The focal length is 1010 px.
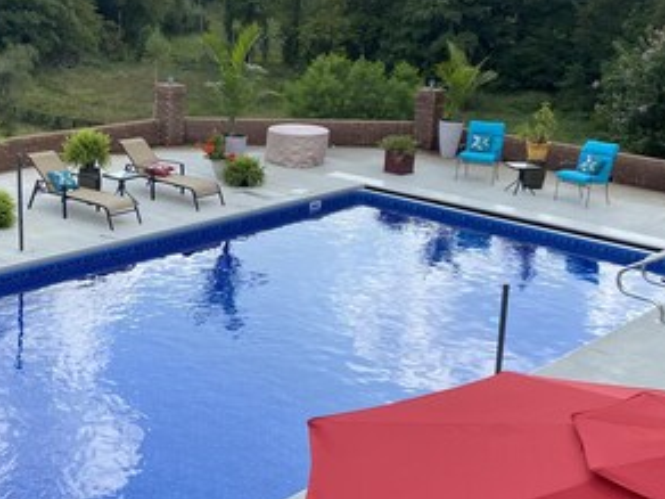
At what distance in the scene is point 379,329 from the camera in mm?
11266

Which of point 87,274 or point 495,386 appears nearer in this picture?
point 495,386

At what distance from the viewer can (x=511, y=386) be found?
4.41 meters

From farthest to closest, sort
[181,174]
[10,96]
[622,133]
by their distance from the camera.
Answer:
[10,96], [622,133], [181,174]

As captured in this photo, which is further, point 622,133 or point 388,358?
point 622,133

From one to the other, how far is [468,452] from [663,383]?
6375mm

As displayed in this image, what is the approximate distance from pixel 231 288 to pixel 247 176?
14.0 ft

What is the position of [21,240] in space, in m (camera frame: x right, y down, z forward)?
(-3.82, -0.11, 12.10)

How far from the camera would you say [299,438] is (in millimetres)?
8657

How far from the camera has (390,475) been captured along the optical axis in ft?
11.7

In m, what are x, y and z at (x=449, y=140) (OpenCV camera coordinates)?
(2.13, -2.04, 19.33)

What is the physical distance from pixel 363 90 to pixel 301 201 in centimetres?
1150

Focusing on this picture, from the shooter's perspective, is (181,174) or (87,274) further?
(181,174)

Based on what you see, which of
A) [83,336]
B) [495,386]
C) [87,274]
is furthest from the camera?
[87,274]

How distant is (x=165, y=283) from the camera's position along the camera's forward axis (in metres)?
12.4

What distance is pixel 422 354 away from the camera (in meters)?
10.6

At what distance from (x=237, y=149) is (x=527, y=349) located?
319 inches

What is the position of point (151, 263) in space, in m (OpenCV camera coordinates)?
(-2.38, 0.18, 13.16)

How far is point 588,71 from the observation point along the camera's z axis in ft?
141

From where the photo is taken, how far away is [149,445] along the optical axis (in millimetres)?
8292

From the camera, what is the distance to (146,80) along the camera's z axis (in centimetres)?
5174

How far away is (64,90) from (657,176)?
1349 inches

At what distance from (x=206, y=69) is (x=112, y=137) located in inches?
1453
